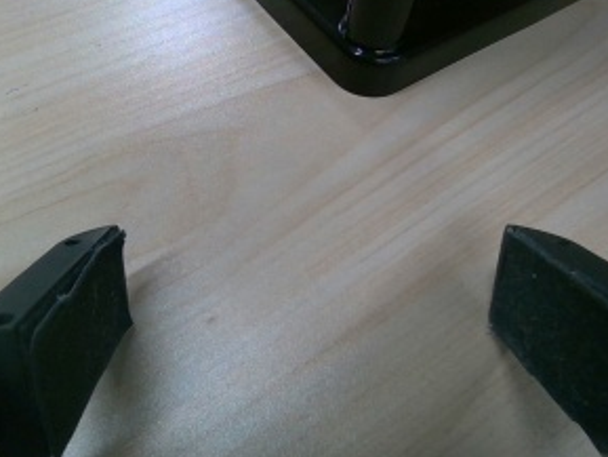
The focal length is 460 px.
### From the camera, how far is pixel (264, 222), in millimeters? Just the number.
114

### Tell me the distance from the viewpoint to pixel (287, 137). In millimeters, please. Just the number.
127

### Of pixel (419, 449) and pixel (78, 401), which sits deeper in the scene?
pixel (419, 449)

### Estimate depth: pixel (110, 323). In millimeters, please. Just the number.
80

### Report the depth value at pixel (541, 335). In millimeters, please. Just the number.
81

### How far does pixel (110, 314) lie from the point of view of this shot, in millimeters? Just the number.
80

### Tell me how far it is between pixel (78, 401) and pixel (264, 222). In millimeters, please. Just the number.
59

